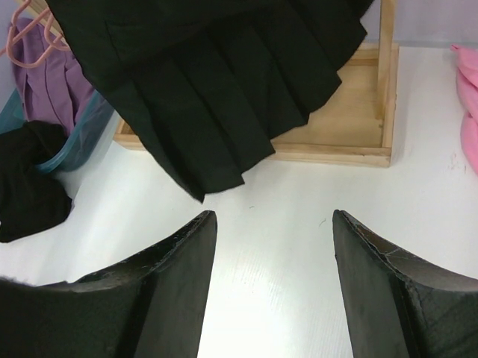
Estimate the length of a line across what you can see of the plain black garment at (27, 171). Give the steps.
True span ≈ 23.5 cm
Edge pixels: (18, 129), (40, 231)
Span in the image = sqrt((40 - 18)^2 + (231 - 129)^2) = 104 px
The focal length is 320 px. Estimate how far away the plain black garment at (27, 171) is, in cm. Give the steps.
Distance = focal length * true span / span in the image = 320 * 23.5 / 104 = 72.3 cm
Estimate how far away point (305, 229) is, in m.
0.57
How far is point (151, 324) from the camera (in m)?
0.07
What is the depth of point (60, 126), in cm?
74.2
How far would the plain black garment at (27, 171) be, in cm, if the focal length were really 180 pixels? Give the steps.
Distance = focal length * true span / span in the image = 180 * 23.5 / 104 = 40.7 cm
